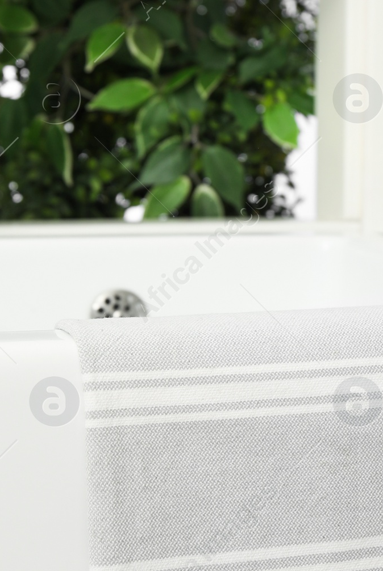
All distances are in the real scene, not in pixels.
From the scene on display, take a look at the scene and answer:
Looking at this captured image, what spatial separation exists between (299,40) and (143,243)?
37.1 inches

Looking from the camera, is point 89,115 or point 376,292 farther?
point 89,115

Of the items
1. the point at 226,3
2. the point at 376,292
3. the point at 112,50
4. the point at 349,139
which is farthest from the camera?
the point at 226,3

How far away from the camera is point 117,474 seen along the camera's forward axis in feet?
1.53

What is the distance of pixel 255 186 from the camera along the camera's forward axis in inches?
74.0

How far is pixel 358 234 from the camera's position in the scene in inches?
46.4

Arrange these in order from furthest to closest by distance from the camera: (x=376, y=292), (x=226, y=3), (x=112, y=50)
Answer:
(x=226, y=3) → (x=112, y=50) → (x=376, y=292)

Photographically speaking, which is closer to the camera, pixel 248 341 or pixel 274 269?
pixel 248 341

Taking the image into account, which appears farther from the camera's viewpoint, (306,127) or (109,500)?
(306,127)

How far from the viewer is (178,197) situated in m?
1.47

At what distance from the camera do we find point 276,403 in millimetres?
489

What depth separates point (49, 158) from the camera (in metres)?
1.74

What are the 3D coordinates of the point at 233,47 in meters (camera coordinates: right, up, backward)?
(0.06, 0.35, -1.71)

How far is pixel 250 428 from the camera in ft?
1.59

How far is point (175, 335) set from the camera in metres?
0.49

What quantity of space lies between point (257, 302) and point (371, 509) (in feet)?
1.63

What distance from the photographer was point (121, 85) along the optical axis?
1478 millimetres

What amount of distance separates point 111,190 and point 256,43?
326 millimetres

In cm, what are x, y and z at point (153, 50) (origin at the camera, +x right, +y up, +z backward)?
(-5, 29, -144)

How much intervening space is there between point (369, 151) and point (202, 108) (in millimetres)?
376

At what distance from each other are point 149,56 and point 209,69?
0.12 metres

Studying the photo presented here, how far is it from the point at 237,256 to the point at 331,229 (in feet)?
0.67

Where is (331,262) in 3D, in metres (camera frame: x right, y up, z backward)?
(0.12, 0.02, -1.04)
